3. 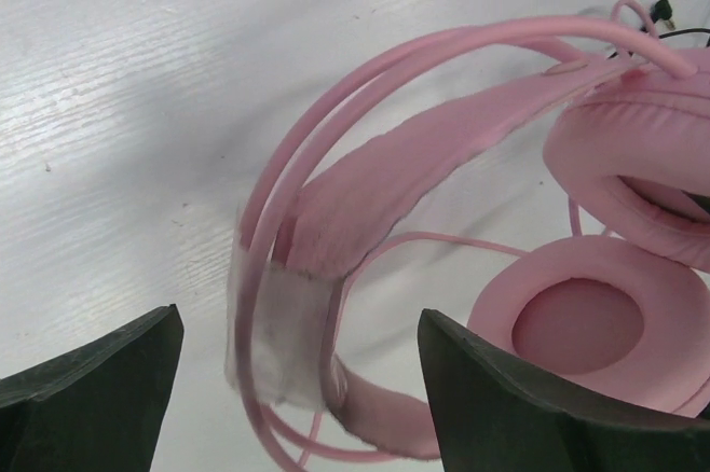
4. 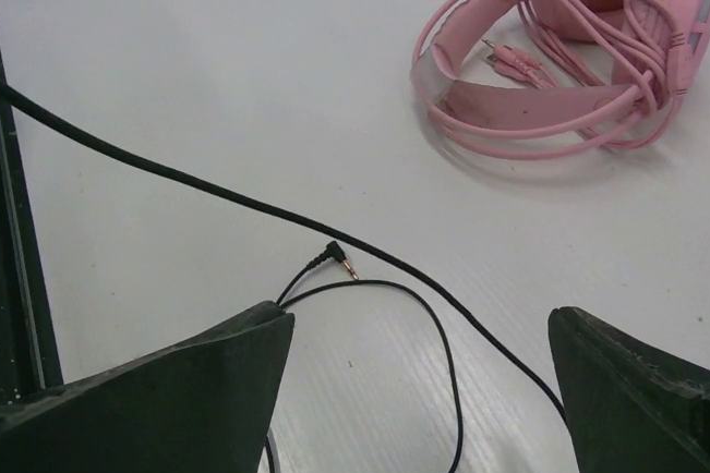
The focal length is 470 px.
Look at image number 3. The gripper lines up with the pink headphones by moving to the right.
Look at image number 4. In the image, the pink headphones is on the right.
